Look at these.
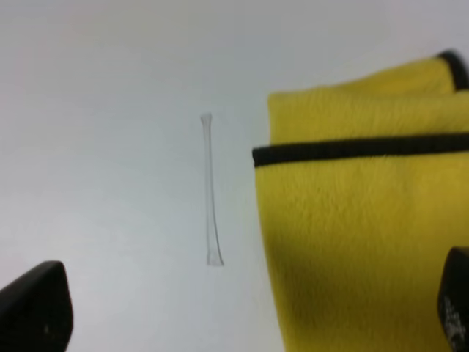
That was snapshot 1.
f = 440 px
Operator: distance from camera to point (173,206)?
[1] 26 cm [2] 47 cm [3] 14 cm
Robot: 1
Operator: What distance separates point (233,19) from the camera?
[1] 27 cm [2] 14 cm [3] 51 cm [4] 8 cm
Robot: 1
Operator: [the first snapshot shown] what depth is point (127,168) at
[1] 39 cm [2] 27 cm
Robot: 2
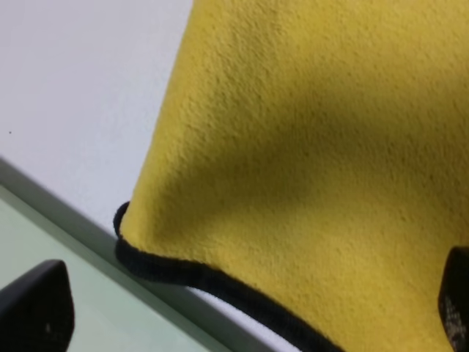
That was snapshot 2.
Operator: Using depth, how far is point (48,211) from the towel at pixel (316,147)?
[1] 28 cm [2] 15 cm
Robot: 2
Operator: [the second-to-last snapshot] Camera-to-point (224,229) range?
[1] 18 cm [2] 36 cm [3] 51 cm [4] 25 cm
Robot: 4
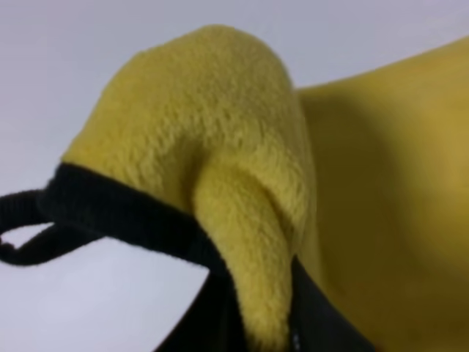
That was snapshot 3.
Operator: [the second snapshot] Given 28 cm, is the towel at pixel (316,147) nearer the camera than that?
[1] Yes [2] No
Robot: 1
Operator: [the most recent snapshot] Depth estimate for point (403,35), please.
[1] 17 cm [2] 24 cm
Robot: 2
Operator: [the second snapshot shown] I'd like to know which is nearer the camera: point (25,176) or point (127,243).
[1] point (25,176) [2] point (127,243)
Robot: 2
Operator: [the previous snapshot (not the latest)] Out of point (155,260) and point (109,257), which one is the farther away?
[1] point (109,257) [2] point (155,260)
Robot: 1
